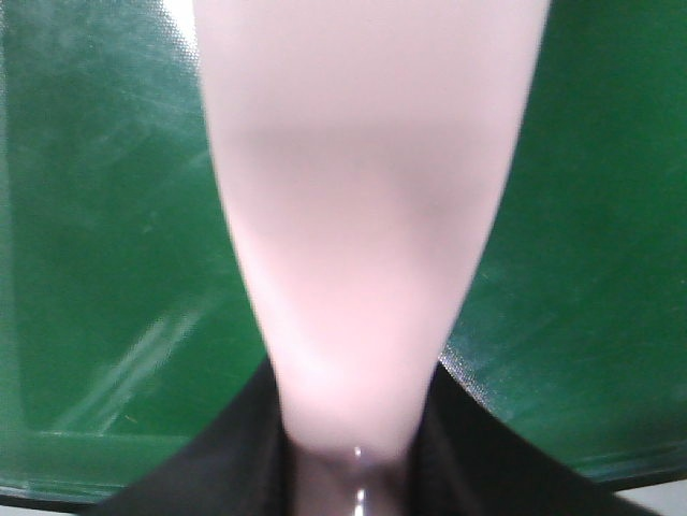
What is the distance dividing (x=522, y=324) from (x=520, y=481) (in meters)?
0.156

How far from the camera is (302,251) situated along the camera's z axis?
83 millimetres

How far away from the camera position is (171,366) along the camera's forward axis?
0.227m

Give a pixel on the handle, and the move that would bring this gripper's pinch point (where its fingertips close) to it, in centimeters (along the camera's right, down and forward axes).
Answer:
[365,215], offset (0.3, -3.4, -4.0)

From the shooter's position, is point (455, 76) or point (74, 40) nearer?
point (455, 76)

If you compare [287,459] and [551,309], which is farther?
[551,309]

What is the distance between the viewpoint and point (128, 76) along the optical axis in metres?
0.189

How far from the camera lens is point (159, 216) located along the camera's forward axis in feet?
0.673

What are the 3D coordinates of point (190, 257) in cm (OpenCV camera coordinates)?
(-6.2, 0.6, 21.0)

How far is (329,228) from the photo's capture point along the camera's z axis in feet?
0.266

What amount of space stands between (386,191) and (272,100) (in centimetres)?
2.3

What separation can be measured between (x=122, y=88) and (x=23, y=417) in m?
0.156

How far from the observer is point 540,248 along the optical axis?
0.202 metres

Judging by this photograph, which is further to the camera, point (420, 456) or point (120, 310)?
point (120, 310)

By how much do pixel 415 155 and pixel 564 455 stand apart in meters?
0.200

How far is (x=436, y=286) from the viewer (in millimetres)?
89

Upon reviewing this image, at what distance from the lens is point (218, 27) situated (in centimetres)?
8.4

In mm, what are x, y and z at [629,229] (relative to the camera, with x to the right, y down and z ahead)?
(104, -4, 197)
